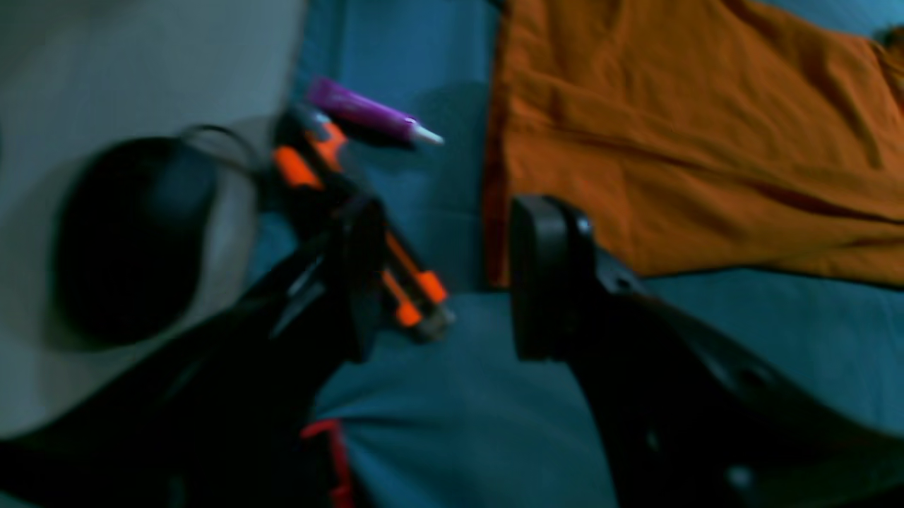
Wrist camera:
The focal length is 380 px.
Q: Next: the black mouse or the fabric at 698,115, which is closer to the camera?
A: the black mouse
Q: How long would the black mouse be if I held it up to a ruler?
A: about 104 mm
